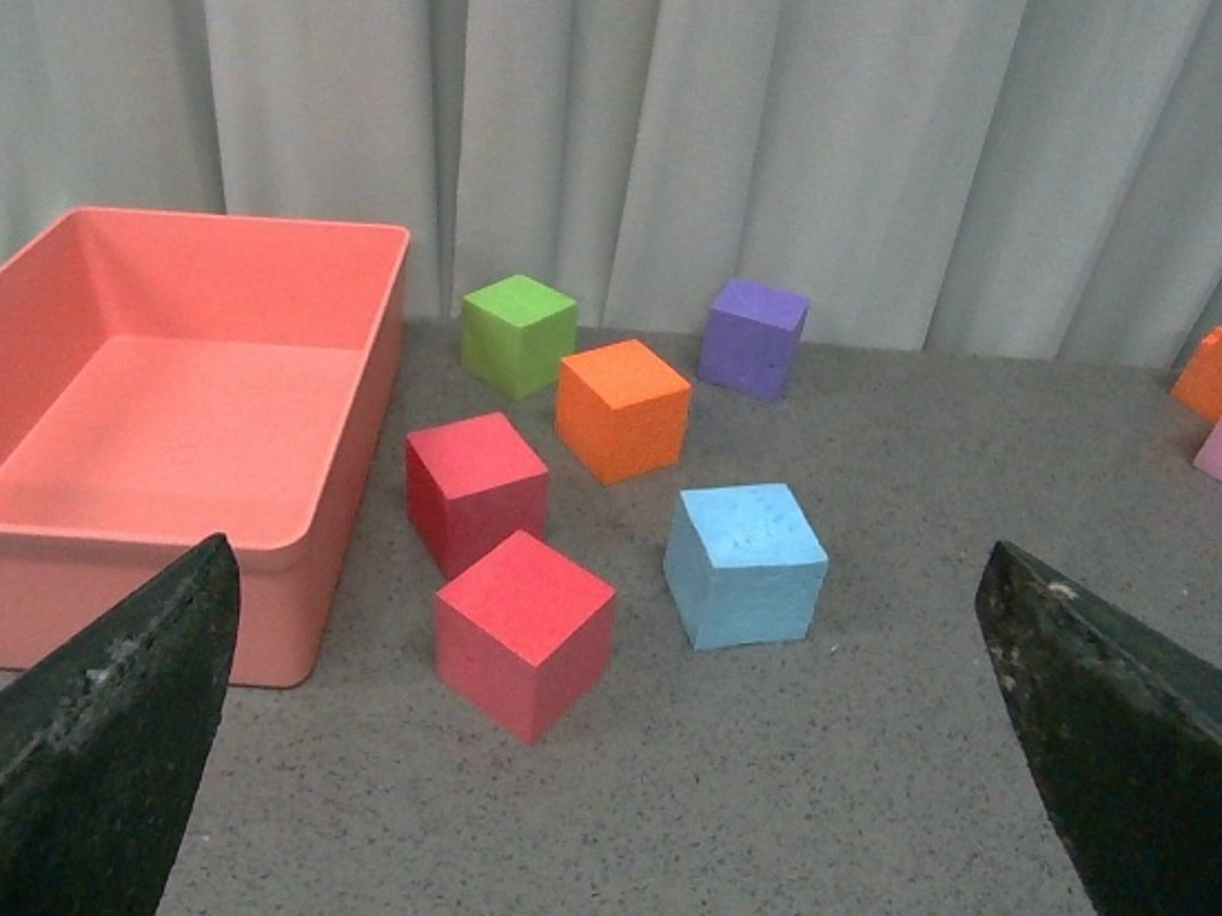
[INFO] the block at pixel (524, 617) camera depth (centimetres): 39
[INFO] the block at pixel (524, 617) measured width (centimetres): 8
